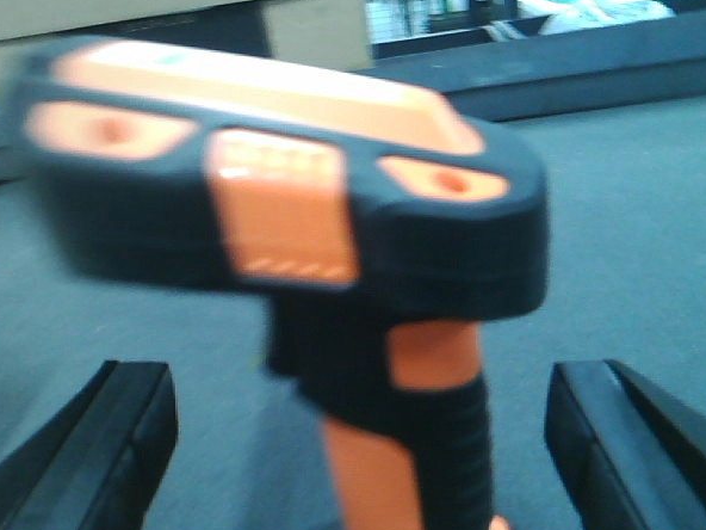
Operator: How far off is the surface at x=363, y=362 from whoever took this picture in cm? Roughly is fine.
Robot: 14 centimetres
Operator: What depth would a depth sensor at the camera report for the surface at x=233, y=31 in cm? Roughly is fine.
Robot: 68 centimetres
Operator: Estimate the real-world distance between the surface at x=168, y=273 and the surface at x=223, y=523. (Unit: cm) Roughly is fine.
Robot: 17 centimetres
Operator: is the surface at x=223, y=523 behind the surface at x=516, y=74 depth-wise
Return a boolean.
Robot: false
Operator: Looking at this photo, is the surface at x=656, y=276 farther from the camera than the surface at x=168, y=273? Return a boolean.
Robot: true
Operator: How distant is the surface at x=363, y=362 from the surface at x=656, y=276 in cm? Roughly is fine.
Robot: 28 centimetres
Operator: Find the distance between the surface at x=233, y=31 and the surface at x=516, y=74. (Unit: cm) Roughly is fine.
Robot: 33 centimetres
